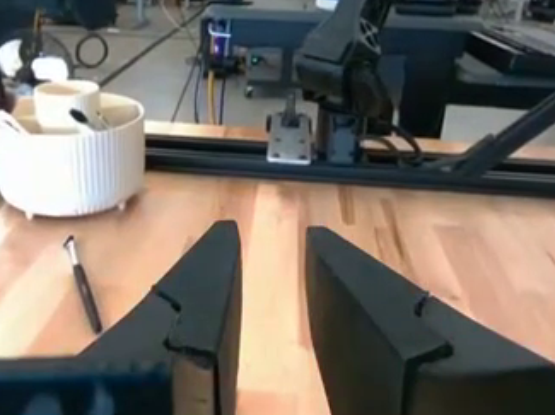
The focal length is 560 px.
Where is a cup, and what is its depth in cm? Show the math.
Pixel: (62, 96)
Opposite edges: (34, 107), (97, 104)
Apparent size = sqrt((97 - 34)^2 + (107 - 104)^2) = 63 px
Real size: about 5.8 cm
Distance = focal length * real size / apparent size = 560 * 5.8 / 63 = 51.6 cm
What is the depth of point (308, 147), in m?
0.65
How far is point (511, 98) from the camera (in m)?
0.88
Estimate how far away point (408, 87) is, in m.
0.93
